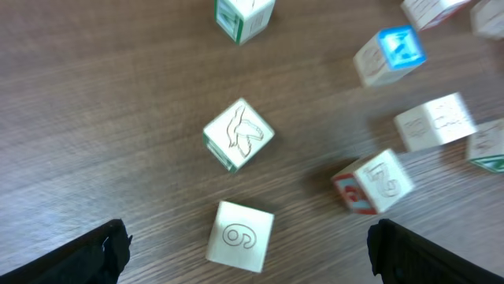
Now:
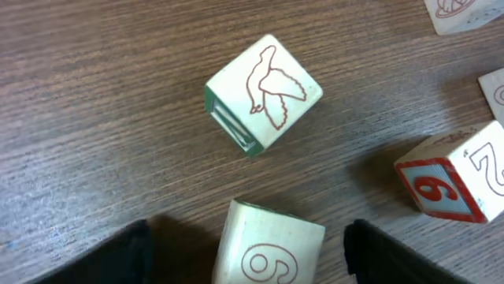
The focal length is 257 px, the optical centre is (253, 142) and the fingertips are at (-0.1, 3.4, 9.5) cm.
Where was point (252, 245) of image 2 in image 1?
[229, 224]
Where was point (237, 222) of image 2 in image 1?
[220, 212]
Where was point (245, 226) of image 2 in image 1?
[224, 214]
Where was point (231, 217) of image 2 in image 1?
[218, 210]
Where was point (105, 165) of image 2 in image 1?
[139, 179]
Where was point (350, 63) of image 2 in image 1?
[302, 109]
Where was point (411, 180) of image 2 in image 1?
[342, 188]
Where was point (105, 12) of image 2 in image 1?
[139, 79]
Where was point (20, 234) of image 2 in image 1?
[87, 222]
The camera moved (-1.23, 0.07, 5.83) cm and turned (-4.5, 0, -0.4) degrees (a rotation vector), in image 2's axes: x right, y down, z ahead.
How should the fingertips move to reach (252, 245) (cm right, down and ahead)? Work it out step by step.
In image 1: (229, 224)
Lens distortion: small
With the camera's turn undone = (229, 224) rotated by (4.5, 0, 0.4) degrees = (229, 202)
Parallax in y = 202 - 245 = -43 px
Pixels from centre = 202 - 142 = 60 px
Depth = (focal length * move down - pixels from centre * move ahead) / parallax = (257 * 0.07 - 60 * 5.83) / (-43) = (17.99 - 349.8) / (-43) = -331.81 / (-43) = 7.7 cm
Right of the camera = (x - centre x) * depth / focal length = (252 - 253) * 7.7 / 257 = 0.0 cm
Down from the camera = (y - centre y) * depth / focal length = (245 - 142) * 7.7 / 257 = 3.1 cm
Offset = (right, down, depth) - fingertips = (0.0, 3.1, 7.7) - (-0.1, 3.4, 9.5) = (0.1, -0.3, -1.8) cm
Between the fingers? maybe
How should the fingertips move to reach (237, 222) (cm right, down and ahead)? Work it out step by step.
In image 1: (220, 212)
Lens distortion: small
With the camera's turn undone = (220, 212) rotated by (4.5, 0, 0.4) degrees = (220, 191)
Parallax in y = 191 - 222 = -31 px
Pixels from centre = 191 - 142 = 49 px
Depth = (focal length * move down - pixels from centre * move ahead) / parallax = (257 * 0.07 - 49 * 5.83) / (-31) = (17.99 - 285.67) / (-31) = -267.68 / (-31) = 8.6 cm
Right of the camera = (x - centre x) * depth / focal length = (237 - 253) * 8.6 / 257 = -0.5 cm
Down from the camera = (y - centre y) * depth / focal length = (222 - 142) * 8.6 / 257 = 2.7 cm
Offset = (right, down, depth) - fingertips = (-0.5, 2.7, 8.6) - (-0.1, 3.4, 9.5) = (-0.4, -0.7, -0.9) cm
Between the fingers? maybe
